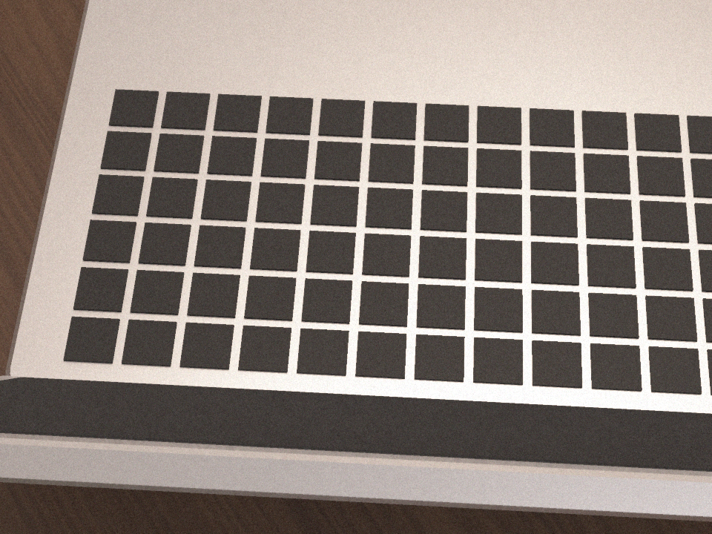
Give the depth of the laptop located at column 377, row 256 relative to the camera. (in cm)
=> about 44.3 centimetres
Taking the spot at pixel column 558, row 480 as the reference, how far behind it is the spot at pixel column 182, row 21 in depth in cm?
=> about 26.5 centimetres
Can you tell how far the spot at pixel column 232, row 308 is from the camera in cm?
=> about 43.2 centimetres
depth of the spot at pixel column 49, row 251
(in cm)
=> about 44.5 centimetres
